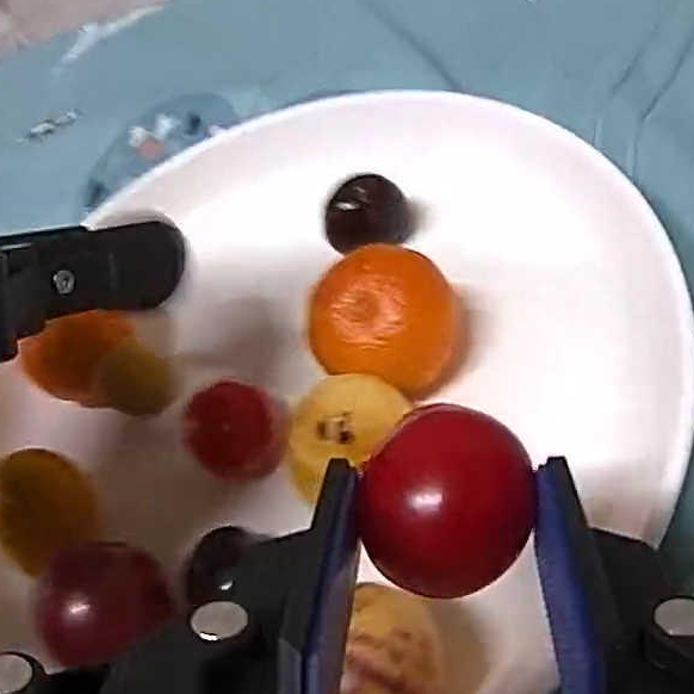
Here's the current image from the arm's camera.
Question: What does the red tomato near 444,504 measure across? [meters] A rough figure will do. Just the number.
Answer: 0.03

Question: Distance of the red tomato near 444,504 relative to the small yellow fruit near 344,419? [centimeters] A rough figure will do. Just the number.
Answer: 7

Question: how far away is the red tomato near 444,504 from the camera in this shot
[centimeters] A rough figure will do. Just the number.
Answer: 11

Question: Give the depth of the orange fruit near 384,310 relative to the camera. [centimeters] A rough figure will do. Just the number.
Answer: 20

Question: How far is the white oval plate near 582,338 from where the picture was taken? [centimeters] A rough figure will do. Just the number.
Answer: 20

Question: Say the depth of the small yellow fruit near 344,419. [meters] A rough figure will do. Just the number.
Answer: 0.18

